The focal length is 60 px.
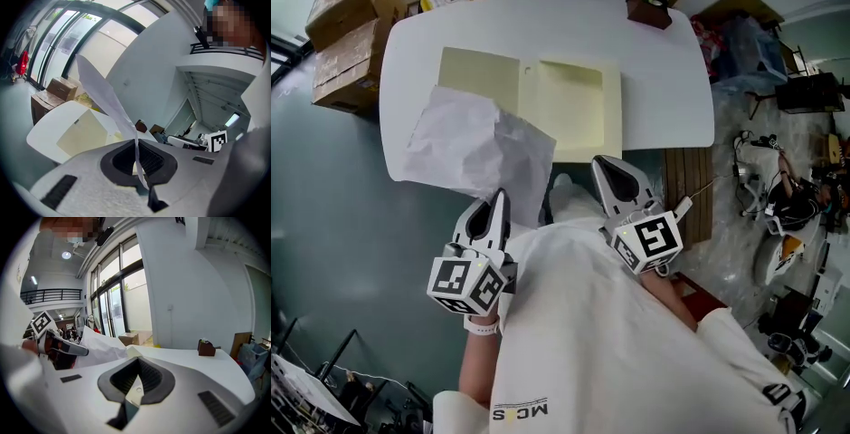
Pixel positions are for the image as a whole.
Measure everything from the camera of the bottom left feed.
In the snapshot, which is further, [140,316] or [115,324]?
[115,324]

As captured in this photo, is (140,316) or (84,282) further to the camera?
(84,282)

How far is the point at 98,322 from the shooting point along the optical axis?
102.66 inches

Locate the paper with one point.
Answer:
(99, 342)

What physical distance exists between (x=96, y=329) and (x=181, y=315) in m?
2.858

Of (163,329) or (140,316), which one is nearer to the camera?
(163,329)

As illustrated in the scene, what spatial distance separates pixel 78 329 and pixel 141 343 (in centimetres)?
381.1

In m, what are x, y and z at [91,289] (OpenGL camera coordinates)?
(-2.508, 1.976, -2.824)

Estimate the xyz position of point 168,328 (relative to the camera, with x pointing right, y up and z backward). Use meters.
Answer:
(0.570, -0.065, -1.090)

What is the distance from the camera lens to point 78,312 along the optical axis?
3.954 metres

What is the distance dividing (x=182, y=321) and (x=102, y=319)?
287.7 centimetres

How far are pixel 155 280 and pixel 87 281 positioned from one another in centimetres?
380.3

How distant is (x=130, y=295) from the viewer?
5.576 feet

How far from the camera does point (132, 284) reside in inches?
63.96

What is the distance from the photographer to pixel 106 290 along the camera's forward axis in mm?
2158

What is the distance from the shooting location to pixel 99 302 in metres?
2.502

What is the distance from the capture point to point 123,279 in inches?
67.60

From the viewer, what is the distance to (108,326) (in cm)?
248.7
